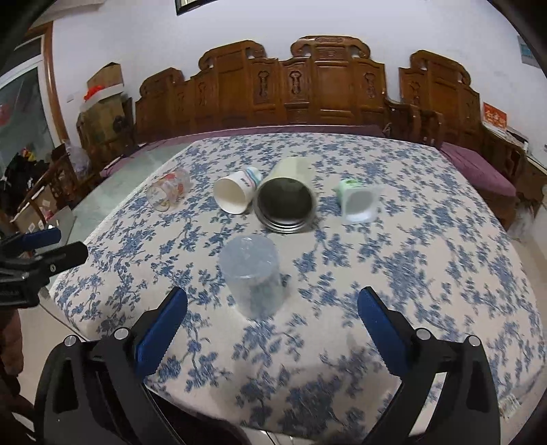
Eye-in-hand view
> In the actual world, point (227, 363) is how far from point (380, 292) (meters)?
0.193 meters.
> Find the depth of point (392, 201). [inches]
14.0 inches.
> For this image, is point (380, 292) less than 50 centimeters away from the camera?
Yep.
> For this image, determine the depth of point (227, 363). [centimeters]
18.4 centimeters.
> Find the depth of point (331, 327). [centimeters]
20.4 centimeters.
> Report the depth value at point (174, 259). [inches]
12.0 inches.
